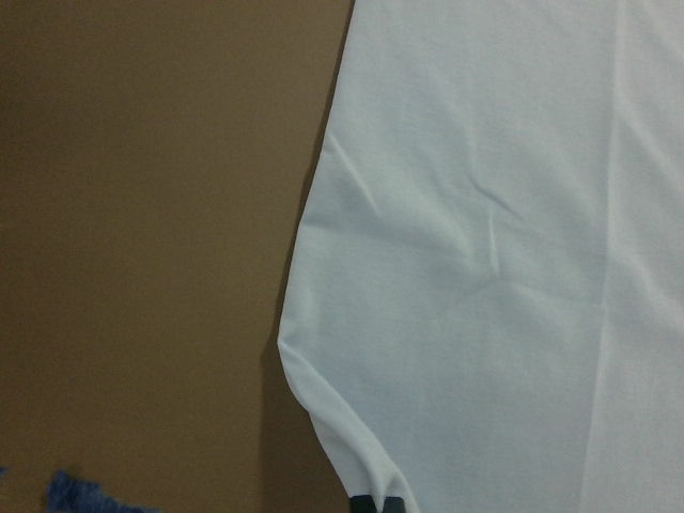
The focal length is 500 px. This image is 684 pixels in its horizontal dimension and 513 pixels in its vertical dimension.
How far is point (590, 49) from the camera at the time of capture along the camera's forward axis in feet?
0.848

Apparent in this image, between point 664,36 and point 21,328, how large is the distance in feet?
1.119

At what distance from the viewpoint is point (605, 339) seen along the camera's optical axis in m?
0.226

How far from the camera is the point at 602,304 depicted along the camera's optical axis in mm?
229

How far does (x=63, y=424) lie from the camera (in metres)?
0.160

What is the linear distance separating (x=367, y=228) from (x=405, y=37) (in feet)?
0.306

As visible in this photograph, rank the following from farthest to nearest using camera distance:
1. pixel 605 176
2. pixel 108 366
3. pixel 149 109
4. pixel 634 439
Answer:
pixel 605 176 → pixel 634 439 → pixel 149 109 → pixel 108 366

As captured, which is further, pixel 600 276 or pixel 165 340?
pixel 600 276

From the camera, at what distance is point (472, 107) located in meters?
0.230

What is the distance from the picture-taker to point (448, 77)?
0.230m

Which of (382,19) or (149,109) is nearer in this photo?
(149,109)

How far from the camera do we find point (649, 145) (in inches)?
10.11

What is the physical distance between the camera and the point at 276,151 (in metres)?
0.199

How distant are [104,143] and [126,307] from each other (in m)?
0.061

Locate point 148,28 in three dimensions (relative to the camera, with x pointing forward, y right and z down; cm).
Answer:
(19.4, -7.6, -9.1)

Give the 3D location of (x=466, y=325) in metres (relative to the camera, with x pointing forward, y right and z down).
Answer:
(0.208, 0.052, 0.028)

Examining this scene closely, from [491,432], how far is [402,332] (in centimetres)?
5.5

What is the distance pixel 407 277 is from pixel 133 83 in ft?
0.427

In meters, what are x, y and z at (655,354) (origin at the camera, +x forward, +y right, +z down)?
(0.232, 0.147, 0.044)

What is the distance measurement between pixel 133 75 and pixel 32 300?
0.090 m

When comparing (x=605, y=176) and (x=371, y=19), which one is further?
(x=605, y=176)

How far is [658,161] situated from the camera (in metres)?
0.256

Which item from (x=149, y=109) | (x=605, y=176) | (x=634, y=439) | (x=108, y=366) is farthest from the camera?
(x=605, y=176)
